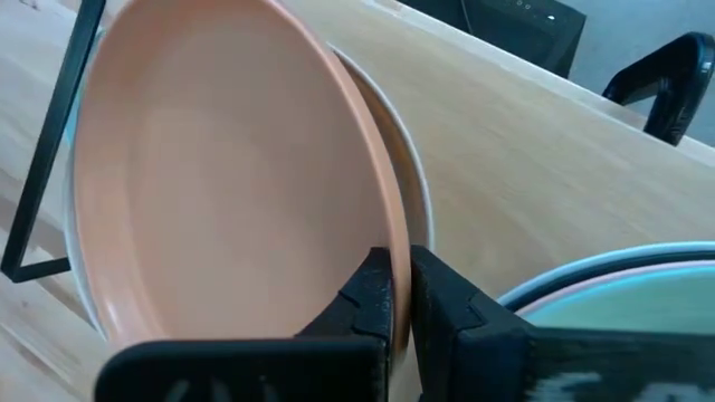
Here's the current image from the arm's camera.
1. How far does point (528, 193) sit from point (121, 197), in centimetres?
18.8 cm
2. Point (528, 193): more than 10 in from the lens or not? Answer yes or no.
no
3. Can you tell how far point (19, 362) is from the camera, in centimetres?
45.6 cm
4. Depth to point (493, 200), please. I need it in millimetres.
145 mm
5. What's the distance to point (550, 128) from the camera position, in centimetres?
13.7 cm
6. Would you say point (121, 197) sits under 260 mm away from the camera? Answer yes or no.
yes
